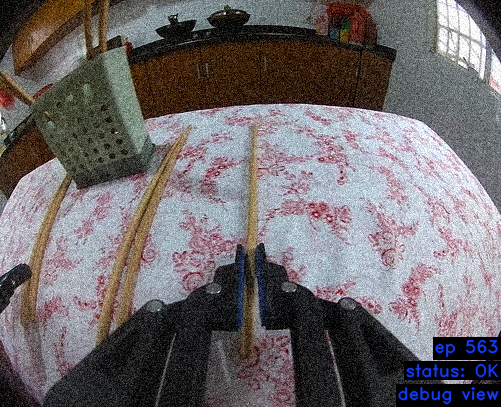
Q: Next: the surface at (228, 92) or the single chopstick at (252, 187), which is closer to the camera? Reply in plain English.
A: Of the single chopstick at (252, 187) and the surface at (228, 92), the one nearer the lens is the single chopstick at (252, 187).
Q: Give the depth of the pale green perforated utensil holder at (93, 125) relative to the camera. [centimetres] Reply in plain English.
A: The range from the camera to the pale green perforated utensil holder at (93, 125) is 13.5 cm.
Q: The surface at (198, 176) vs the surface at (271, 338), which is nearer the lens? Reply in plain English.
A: In the depth comparison of the surface at (198, 176) and the surface at (271, 338), the closer one is the surface at (271, 338).
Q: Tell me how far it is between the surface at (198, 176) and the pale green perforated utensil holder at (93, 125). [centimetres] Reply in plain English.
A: The actual distance between the surface at (198, 176) and the pale green perforated utensil holder at (93, 125) is close to 13.1 cm.
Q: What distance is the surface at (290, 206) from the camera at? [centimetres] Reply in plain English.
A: The range from the camera to the surface at (290, 206) is 15.7 cm.
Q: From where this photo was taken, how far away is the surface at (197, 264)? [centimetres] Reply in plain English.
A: In this image, the depth of the surface at (197, 264) is roughly 12.6 cm.
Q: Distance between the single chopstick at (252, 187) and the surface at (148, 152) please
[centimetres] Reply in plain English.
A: From the single chopstick at (252, 187) to the surface at (148, 152) it is 13.8 cm.
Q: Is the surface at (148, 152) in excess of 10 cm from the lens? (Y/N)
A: Y
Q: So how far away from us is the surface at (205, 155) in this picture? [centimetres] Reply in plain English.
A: The camera's distance to the surface at (205, 155) comes out to 20.7 cm.
